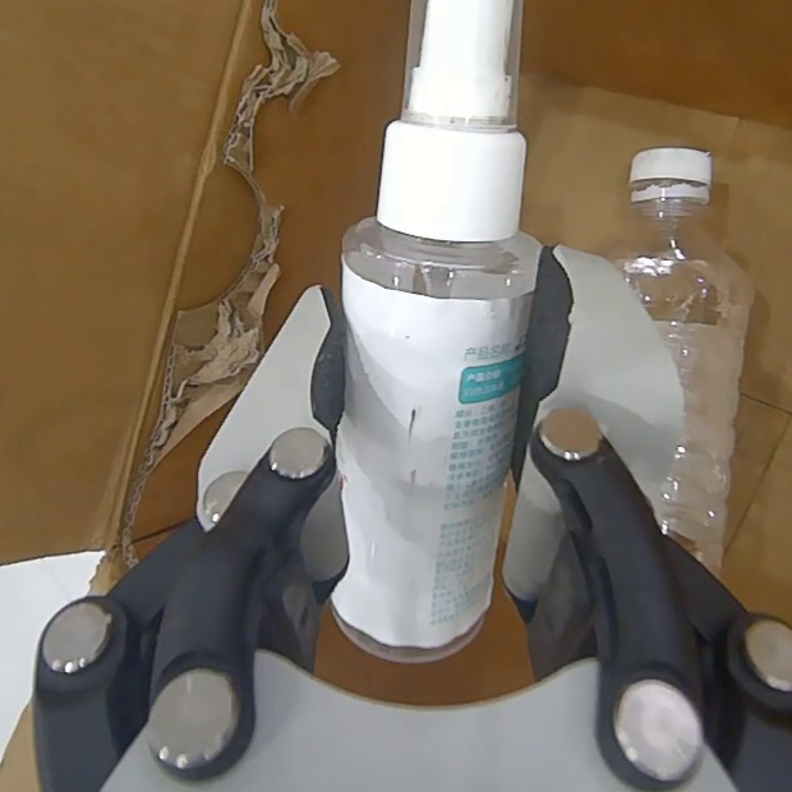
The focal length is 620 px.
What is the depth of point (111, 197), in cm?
16.9
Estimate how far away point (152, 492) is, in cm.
21.0
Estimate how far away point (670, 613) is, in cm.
6.5
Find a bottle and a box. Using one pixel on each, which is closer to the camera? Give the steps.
Bottle: pixel (443, 268), depth ≈ 10.8 cm
Box: pixel (12, 132), depth ≈ 14.6 cm
Compare the depths: 10.8 < 14.6
Closer to the camera: bottle
